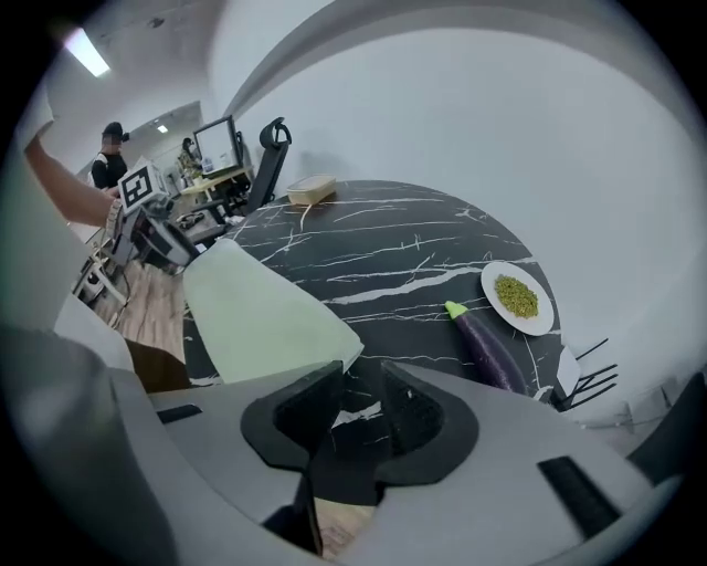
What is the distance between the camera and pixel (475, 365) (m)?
0.162 metres

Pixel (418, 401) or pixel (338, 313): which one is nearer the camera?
pixel (418, 401)

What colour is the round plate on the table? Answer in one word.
White

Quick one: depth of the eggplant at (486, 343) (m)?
0.152 metres

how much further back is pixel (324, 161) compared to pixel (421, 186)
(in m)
0.348 metres

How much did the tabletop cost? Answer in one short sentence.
I can't tell from the photo how much the tabletop cost.

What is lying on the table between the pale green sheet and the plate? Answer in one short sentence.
An eggplant is lying between the pale green sheet and the plate.

